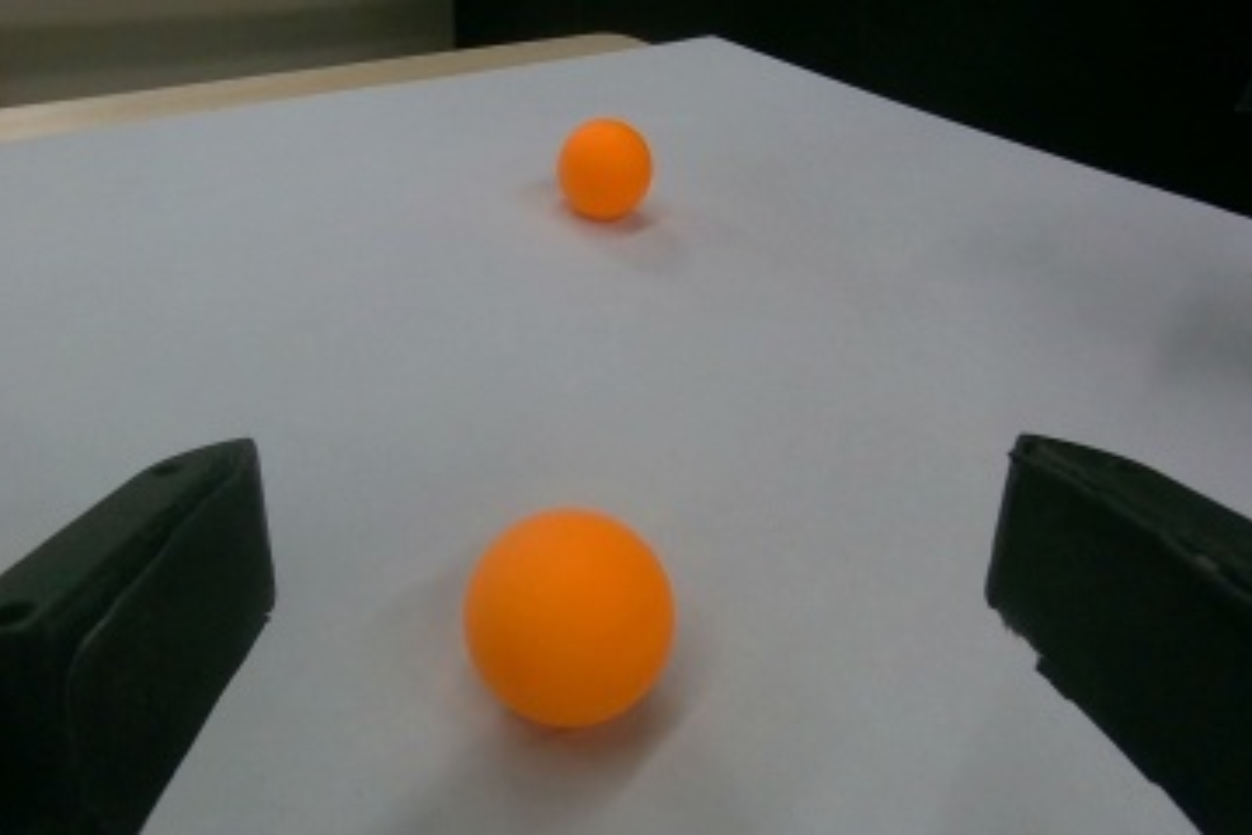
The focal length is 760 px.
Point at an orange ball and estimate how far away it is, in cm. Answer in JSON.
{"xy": [572, 603], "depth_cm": 13.0}
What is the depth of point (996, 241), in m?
0.358
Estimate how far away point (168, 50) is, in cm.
134.7
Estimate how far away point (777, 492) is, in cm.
20.9
